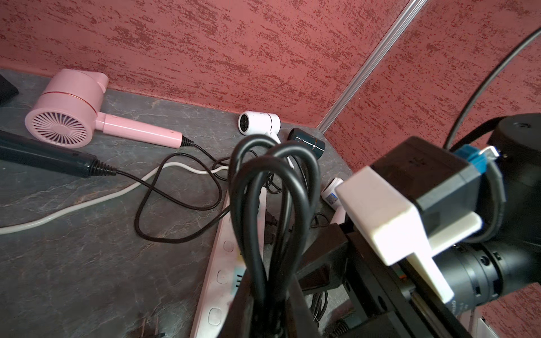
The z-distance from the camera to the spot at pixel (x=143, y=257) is 25.3 cm.
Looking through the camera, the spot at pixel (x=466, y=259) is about 13.2 cm away.
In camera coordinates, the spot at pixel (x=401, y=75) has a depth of 70.3 cm.
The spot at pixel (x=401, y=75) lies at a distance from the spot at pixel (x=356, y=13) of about 27.8 cm.
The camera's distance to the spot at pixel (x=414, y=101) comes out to 67.4 cm.
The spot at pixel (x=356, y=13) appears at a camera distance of 58.7 cm.
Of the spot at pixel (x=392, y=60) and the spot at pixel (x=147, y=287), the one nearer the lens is the spot at pixel (x=147, y=287).
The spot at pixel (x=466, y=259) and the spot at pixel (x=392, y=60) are 81.3 cm apart.
